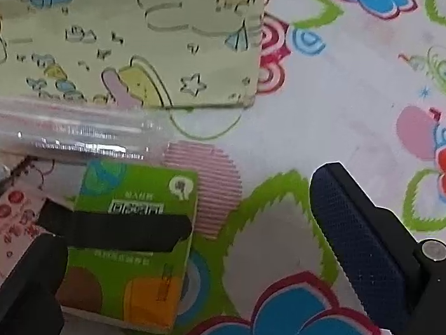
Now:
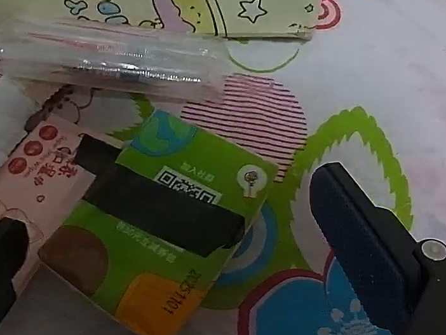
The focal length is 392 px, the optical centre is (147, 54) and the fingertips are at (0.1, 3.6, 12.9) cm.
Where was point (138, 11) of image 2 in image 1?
[91, 88]
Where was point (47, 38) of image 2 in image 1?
[11, 118]
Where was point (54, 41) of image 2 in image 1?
[17, 121]
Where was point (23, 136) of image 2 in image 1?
out of view
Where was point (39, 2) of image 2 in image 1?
[4, 81]
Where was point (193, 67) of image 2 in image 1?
[136, 142]
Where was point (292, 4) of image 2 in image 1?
[229, 78]
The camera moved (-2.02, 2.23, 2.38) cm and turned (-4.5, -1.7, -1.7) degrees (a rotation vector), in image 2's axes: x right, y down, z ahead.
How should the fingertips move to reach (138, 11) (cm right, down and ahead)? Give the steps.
Match in image 1: (91, 88)
Lens distortion: small
Without the rotation = (91, 88) rotated by (4.5, 1.7, 1.7) degrees = (102, 56)
Parallax in y = 56 - 11 = 45 px
Pixels from centre = 56 - 54 = 2 px
Depth = (focal length × move down - pixels from centre × move ahead) / parallax = (392 × 2.23 - 2 × 2.38) / 45 = (874.16 - 4.76) / 45 = 869.4 / 45 = 19.3 cm
Right of the camera = (x - centre x) × depth / focal length = (138 - 147) × 19.3 / 392 = -0.4 cm
Down from the camera = (y - centre y) × depth / focal length = (11 - 54) × 19.3 / 392 = -2.1 cm
Offset = (right, down, depth) - fingertips = (-0.4, -2.1, 19.3) - (0.1, 3.6, 12.9) = (-0.5, -5.7, 6.4) cm
Between the fingers? no
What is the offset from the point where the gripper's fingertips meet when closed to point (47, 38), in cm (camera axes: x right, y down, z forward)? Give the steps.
Match in image 1: (11, 118)
Lens distortion: too large to triangulate
Depth by eye ≈ 16.6 cm
Right of the camera ≈ -4.4 cm
Down from the camera ≈ -0.7 cm
Offset = (right, down, depth) - fingertips = (-4.4, -0.7, 16.6) - (0.1, 3.6, 12.9) = (-4.5, -4.3, 3.7) cm
Between the fingers? no
